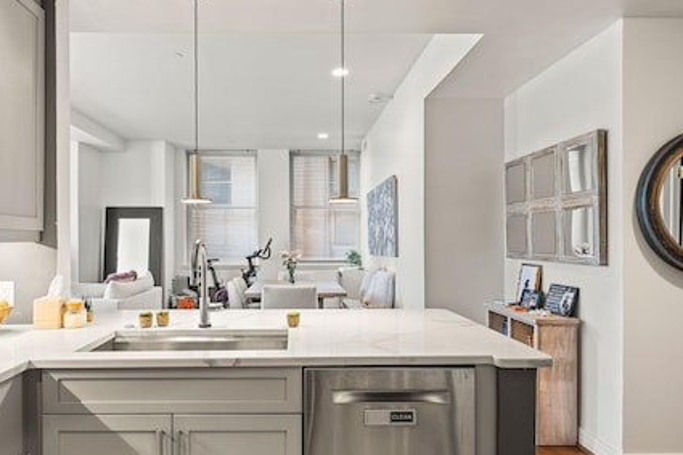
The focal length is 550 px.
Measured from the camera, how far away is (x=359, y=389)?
1921 mm

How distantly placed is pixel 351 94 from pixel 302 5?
288cm

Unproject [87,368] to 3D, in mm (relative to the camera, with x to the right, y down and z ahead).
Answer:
(-864, 481, 1780)

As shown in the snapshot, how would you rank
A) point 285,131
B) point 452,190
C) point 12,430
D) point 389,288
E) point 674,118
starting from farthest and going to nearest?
1. point 285,131
2. point 389,288
3. point 452,190
4. point 674,118
5. point 12,430

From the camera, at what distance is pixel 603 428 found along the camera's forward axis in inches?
133

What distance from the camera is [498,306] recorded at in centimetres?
420

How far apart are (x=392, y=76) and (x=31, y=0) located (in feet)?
11.0

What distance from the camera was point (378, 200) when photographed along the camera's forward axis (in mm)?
6742

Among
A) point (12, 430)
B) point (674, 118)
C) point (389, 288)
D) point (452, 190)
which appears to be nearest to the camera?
point (12, 430)

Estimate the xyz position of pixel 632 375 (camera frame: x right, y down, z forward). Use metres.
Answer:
(1.57, 0.81, 3.20)

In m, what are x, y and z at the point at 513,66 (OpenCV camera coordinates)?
(1.16, -1.10, 3.94)

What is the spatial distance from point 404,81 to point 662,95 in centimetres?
241

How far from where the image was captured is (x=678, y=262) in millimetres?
3166

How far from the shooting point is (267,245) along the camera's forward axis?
862 centimetres

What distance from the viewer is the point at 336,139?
26.7 feet

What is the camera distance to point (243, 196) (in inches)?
349

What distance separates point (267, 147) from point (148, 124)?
2.06m

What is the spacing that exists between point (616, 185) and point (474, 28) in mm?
1179

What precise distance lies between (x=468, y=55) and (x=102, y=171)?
6.36 m

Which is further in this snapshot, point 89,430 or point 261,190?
point 261,190

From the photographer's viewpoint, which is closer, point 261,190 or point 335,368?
point 335,368

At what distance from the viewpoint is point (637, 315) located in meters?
3.20

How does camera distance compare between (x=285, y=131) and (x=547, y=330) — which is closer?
(x=547, y=330)
